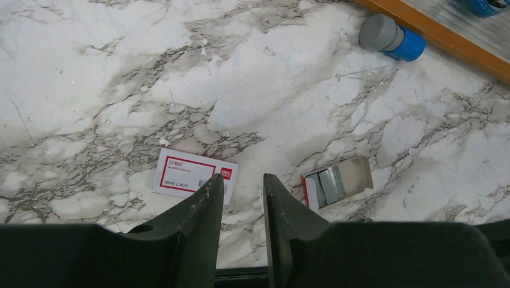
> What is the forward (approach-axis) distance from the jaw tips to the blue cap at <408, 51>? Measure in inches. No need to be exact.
I'd say 7in.
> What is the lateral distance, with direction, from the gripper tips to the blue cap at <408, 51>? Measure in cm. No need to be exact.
I'd say 17cm to the right.
